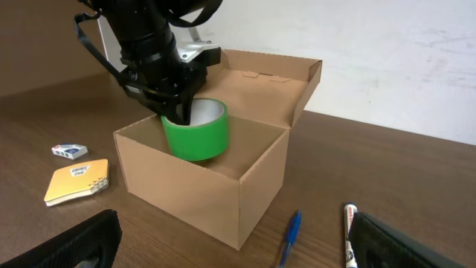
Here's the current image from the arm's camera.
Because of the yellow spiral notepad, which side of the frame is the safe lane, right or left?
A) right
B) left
A
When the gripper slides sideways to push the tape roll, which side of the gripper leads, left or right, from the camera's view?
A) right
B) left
B
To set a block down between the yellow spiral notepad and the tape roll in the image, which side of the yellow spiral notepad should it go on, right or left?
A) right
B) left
A
